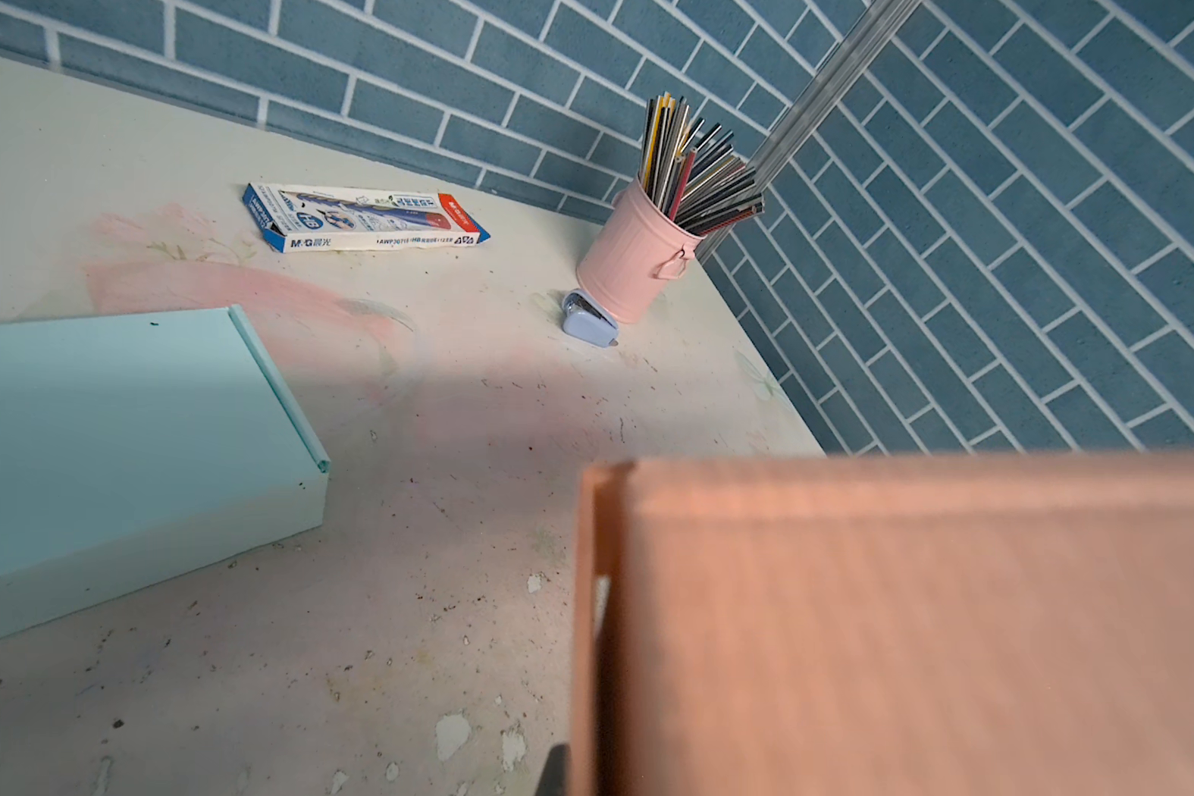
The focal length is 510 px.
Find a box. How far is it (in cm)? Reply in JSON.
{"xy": [311, 218], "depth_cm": 37.6}
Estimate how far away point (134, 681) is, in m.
0.21
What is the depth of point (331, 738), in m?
0.24
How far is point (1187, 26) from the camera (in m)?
0.50
